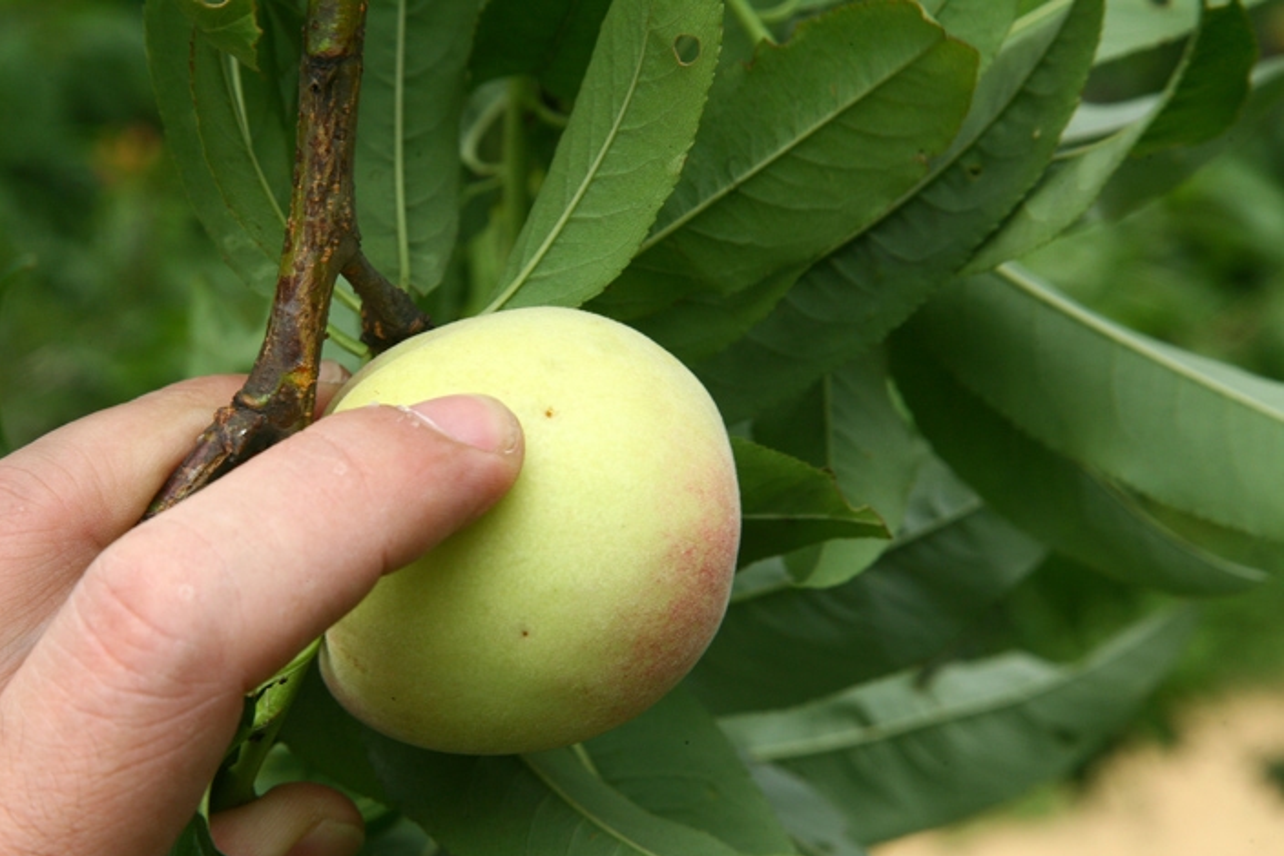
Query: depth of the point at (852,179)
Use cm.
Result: around 29.8 centimetres
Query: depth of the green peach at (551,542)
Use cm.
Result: around 25.8 centimetres
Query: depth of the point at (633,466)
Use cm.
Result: around 26.1 centimetres
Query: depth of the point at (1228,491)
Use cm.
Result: around 34.6 centimetres
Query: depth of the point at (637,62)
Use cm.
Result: around 28.3 centimetres
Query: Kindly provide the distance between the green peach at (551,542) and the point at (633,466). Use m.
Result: around 0.014 metres
